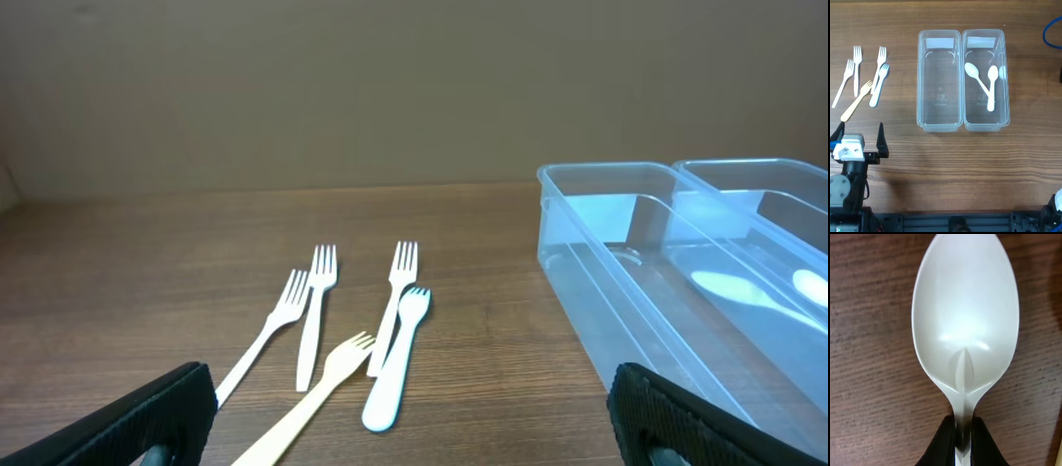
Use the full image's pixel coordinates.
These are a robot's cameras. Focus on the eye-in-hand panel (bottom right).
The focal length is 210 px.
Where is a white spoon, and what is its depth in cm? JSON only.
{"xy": [964, 318], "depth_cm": 7.6}
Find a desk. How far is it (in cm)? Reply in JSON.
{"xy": [830, 350], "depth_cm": 8.4}
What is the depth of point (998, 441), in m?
0.104
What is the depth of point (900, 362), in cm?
8.7
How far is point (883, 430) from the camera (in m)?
0.097
